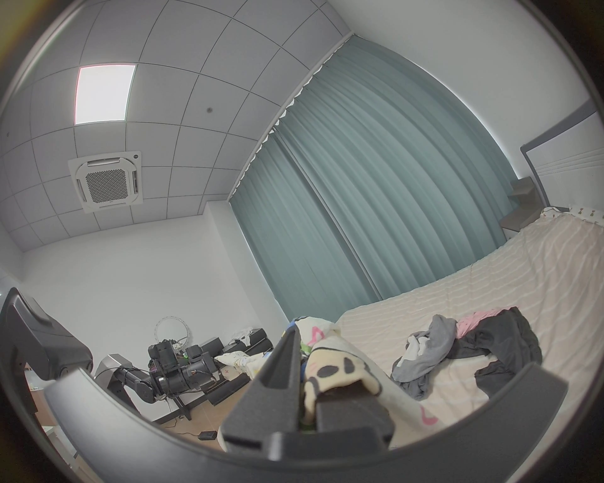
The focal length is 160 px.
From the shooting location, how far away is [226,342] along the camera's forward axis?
6.854 ft

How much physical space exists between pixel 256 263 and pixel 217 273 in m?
0.708

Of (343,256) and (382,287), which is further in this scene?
(343,256)

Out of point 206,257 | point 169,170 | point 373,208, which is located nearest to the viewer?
point 373,208

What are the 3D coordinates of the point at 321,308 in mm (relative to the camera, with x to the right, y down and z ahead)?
(273, 887, 2070)

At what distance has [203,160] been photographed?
1.917 meters

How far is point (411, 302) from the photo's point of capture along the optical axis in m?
0.961

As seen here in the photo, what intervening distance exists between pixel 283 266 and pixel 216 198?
6.016 feet

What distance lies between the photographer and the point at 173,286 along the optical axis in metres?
2.006

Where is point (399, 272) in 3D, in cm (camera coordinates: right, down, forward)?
(92.3, 28.8, 138.9)

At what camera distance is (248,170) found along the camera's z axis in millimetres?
2500

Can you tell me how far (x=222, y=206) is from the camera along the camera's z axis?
9.490 feet

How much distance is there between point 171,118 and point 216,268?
226.4cm

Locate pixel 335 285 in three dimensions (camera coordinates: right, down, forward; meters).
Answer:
(0.405, 0.519, 1.866)

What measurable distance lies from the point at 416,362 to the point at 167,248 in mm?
3171

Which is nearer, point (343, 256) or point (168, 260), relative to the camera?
point (343, 256)

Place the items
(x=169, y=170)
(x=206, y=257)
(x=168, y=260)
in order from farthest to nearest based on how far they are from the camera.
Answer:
(x=206, y=257) → (x=168, y=260) → (x=169, y=170)

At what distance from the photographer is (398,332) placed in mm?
748

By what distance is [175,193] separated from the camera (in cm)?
207.4

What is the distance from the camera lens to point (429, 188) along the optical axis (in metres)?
1.103

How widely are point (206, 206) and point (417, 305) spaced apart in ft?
11.001

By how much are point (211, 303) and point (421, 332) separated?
8.639 ft

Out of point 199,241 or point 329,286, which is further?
point 199,241
